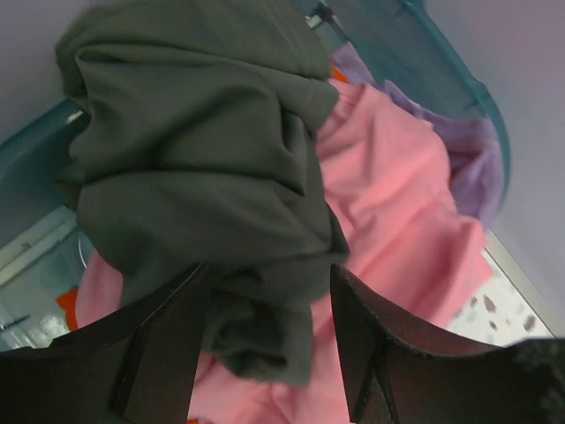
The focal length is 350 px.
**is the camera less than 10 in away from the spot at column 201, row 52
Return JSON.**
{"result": true}

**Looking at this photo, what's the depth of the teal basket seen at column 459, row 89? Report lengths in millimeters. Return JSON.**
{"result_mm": 282}

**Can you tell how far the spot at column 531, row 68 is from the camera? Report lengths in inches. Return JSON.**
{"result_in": 9.7}

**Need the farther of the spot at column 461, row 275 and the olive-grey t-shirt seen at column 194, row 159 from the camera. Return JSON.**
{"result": "spot at column 461, row 275"}

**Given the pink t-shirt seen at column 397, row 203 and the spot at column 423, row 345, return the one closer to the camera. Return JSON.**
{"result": "spot at column 423, row 345"}

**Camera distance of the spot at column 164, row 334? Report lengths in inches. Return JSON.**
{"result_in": 3.6}

